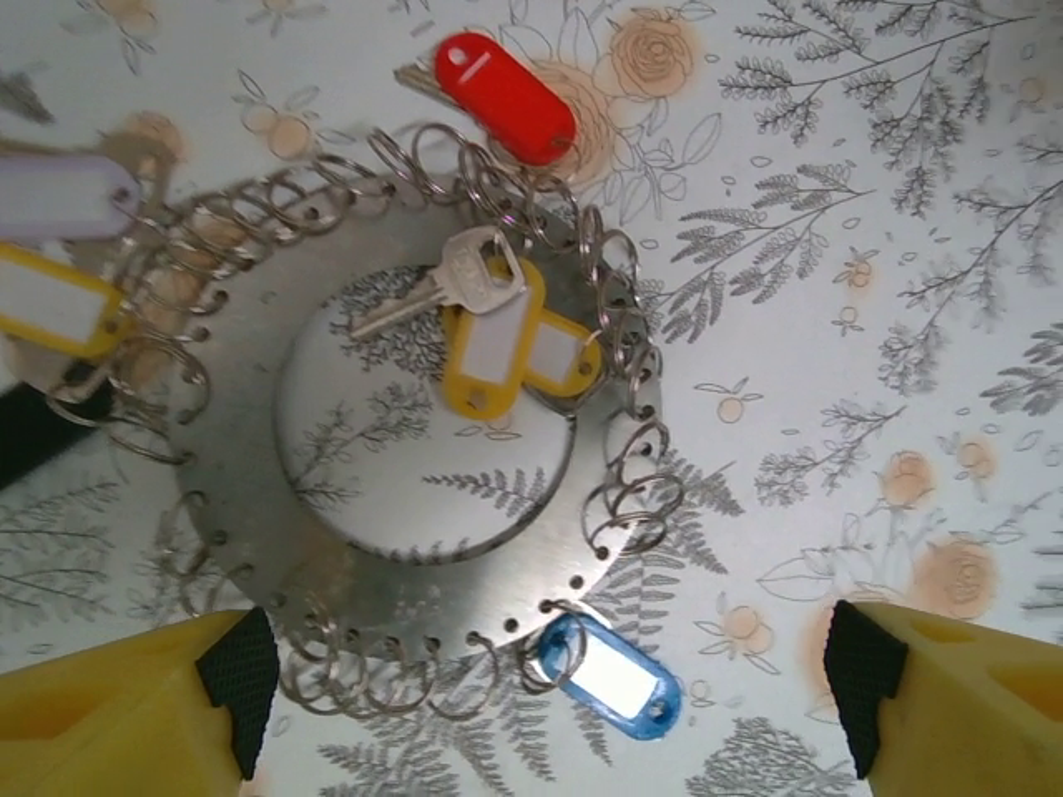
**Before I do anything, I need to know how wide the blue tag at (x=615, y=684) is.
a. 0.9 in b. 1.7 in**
a

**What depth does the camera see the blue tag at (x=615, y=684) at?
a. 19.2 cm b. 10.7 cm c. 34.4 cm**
a

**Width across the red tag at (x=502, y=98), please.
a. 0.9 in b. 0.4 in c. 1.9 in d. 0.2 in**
a

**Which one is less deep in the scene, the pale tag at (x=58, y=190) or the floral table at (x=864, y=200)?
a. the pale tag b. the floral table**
a

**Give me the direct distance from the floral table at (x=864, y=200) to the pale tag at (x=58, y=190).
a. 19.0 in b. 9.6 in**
b

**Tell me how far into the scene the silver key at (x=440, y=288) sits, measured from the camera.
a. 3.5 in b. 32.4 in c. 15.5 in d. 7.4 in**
d

